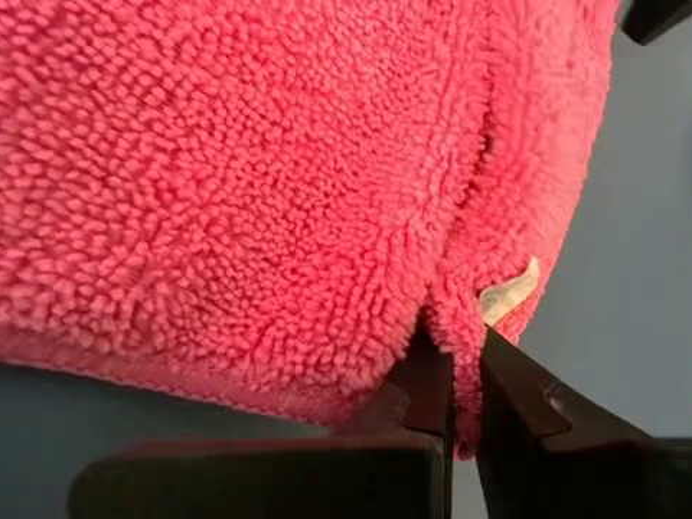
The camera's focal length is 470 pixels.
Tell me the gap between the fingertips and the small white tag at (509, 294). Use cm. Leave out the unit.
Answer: 1.7
